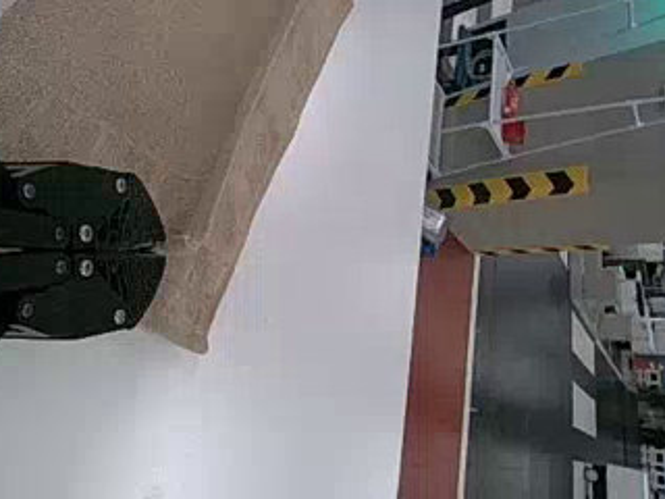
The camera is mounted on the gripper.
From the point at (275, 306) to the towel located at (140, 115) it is 7.0 inches.
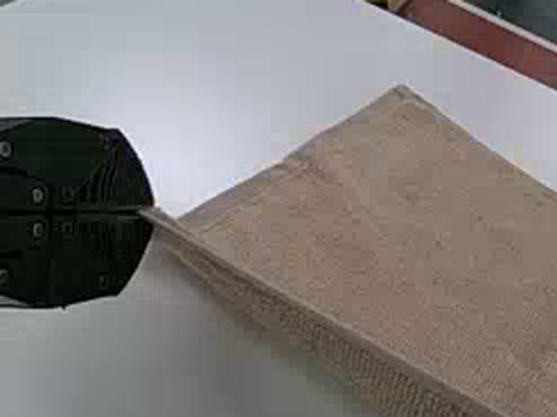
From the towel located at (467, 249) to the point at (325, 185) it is 4.0 inches.
